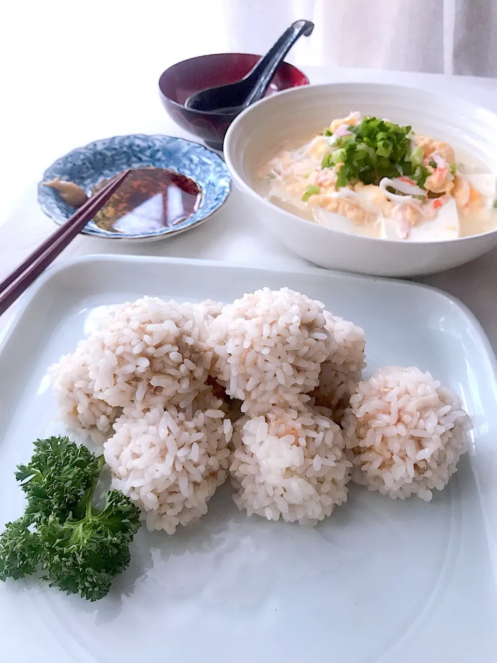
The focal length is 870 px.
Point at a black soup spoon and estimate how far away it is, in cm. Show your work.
Location: (252, 78)
Edge pixels: (205, 112), (313, 26)
Apparent size = sqrt((313 - 205)**2 + (112 - 26)**2) = 138 px
Real size ~ 10.3 cm
Distance from the camera = focal length * real size / apparent size = 870 * 10.3 / 138 = 64.9 cm
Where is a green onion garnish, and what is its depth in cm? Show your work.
Location: (377, 154)
Edge pixels: (324, 157), (422, 153)
Apparent size = sqrt((422 - 324)**2 + (157 - 153)**2) = 98 px
Real size ~ 6.2 cm
Distance from the camera = focal length * real size / apparent size = 870 * 6.2 / 98 = 55.0 cm
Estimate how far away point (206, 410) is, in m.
0.429
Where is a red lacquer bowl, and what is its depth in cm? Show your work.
Location: (209, 78)
Edge pixels: (163, 104), (295, 68)
Apparent size = sqrt((295 - 163)**2 + (104 - 68)**2) = 137 px
Real size ~ 10.4 cm
Distance from the camera = focal length * real size / apparent size = 870 * 10.4 / 137 = 66.0 cm
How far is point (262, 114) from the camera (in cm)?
57.2
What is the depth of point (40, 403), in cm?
45.6
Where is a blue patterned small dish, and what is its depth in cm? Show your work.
Location: (141, 158)
Edge pixels: (39, 183), (229, 174)
Apparent size = sqrt((229 - 39)**2 + (183 - 174)**2) = 190 px
Real size ~ 12.9 cm
Distance from the camera = focal length * real size / apparent size = 870 * 12.9 / 190 = 59.1 cm
